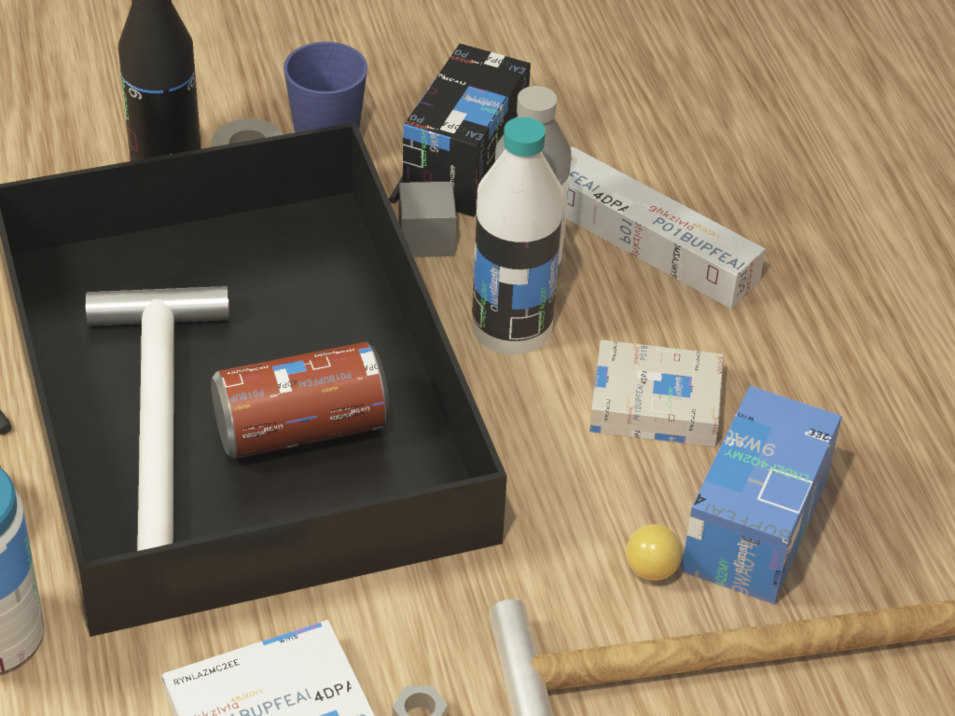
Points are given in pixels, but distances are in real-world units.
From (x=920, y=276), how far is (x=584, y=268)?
0.912 feet

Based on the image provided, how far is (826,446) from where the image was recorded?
1.51 metres

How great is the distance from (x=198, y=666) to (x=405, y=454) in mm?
249

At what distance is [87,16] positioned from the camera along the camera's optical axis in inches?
76.88

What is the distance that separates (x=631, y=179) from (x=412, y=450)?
0.33 m

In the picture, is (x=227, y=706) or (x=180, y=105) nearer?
(x=227, y=706)

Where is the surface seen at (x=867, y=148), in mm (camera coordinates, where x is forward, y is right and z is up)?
(1859, 342, 184)

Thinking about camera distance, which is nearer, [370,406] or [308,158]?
[370,406]

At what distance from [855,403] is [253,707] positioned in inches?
21.24

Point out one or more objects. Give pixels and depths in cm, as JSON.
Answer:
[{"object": "hammer", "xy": [157, 385], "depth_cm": 159.3}, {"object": "box", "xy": [760, 494], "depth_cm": 148.0}]

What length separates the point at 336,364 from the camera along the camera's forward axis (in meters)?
1.56

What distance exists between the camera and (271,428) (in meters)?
1.54

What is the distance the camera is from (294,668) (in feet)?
4.69

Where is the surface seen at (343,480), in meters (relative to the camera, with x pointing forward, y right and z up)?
(1.567, -0.099, -0.091)

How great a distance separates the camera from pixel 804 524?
152.5 cm

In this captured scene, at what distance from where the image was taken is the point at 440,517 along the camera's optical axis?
4.892 feet

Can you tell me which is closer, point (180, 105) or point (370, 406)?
point (370, 406)

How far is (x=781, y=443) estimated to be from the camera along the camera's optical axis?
1.51 metres
